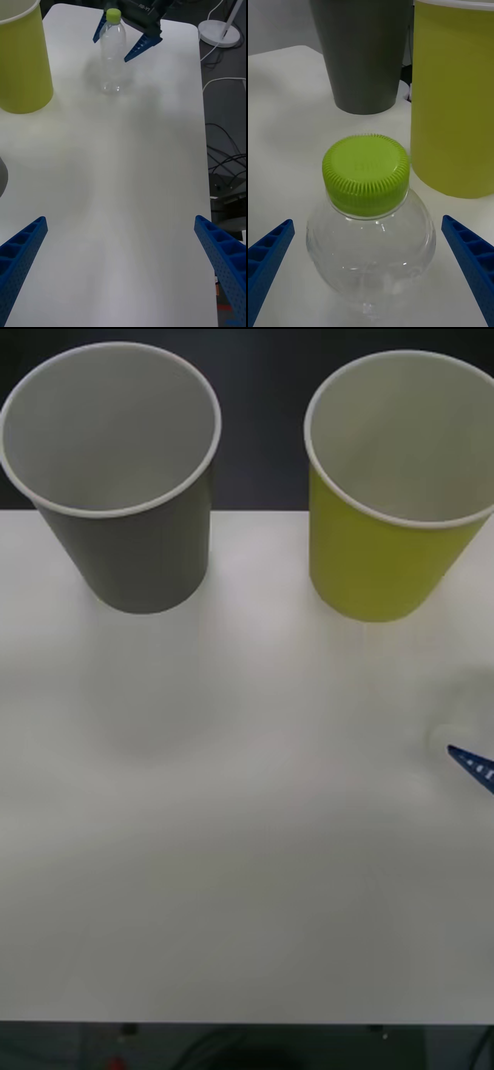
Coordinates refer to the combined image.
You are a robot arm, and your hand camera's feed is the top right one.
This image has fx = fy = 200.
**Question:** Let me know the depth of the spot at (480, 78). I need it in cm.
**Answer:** ~17.0 cm

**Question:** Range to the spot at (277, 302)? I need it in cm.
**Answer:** ~21.3 cm

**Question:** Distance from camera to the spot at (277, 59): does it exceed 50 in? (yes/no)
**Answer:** no

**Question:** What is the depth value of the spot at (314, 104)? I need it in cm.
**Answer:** ~51.5 cm

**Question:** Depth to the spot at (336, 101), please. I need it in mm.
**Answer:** ~496 mm

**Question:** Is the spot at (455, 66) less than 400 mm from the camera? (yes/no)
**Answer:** yes

